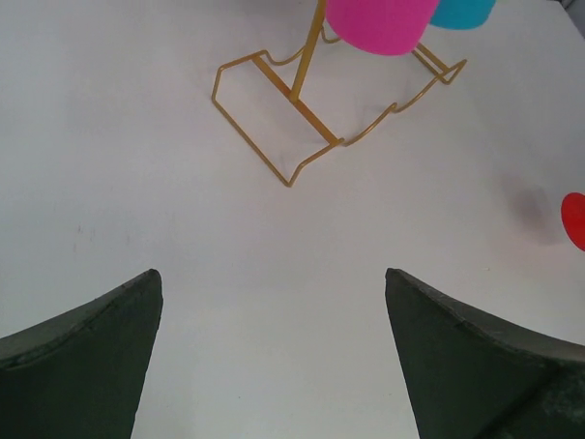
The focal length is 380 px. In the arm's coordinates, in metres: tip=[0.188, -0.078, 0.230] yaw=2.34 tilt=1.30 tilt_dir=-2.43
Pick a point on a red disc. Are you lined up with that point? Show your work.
Red disc: at (570, 221)
Going straight down, the gripper lands at: (225, 349)
Gap right in the picture ~ 0.382 m
Gap up in the picture ~ 0.139 m
Picture right, in the arm's axes = (cos(yaw), sin(yaw)) = (cos(2.34), sin(2.34)) = (-0.696, 0.718)
Picture up, in the arm's axes = (-sin(yaw), cos(yaw)) = (-0.718, -0.696)
Move = gap right * picture right + gap up * picture up = 0.382 * (-0.696, 0.718) + 0.139 * (-0.718, -0.696) = (-0.366, 0.178) m
Goal = tip + move = (0.188, -0.078) + (-0.366, 0.178) = (-0.178, 0.100) m
Length of the move = sqrt((-0.366)**2 + 0.178**2) = 0.407 m
Lined up (within 0.02 m)? 0.407 >= 0.02, so no
